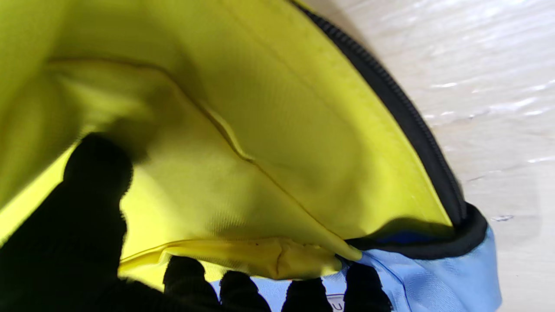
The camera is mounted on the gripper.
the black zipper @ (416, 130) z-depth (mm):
83
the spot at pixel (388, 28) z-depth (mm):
67
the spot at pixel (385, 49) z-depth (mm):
72
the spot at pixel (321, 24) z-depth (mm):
66
